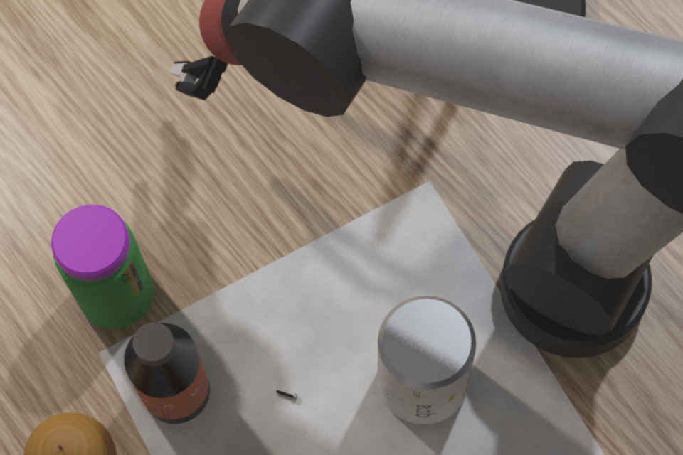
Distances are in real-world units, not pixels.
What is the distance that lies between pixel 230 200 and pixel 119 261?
6.95 inches

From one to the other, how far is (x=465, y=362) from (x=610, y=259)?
0.133 meters

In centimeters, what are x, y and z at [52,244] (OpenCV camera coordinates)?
(-22.1, 1.3, 109.0)

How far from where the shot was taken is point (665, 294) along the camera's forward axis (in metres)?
1.196

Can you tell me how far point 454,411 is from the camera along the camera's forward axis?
1.155m

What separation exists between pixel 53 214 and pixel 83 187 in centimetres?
3.6

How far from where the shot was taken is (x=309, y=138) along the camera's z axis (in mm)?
1260

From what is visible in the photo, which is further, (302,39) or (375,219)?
(375,219)

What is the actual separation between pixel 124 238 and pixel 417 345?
0.779 ft

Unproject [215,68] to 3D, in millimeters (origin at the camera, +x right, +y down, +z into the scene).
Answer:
(-95, -120, 1077)

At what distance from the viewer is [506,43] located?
0.856m

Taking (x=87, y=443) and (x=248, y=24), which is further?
(x=87, y=443)

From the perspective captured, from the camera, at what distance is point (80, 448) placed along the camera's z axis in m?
1.091

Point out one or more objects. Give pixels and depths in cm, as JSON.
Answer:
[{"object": "jar", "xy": [102, 266], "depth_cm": 108.1}, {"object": "bottle", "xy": [167, 372], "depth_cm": 106.8}]

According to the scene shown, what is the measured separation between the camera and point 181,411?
44.62 inches

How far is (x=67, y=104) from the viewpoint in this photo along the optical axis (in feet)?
4.194

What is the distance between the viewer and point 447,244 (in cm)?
121.7
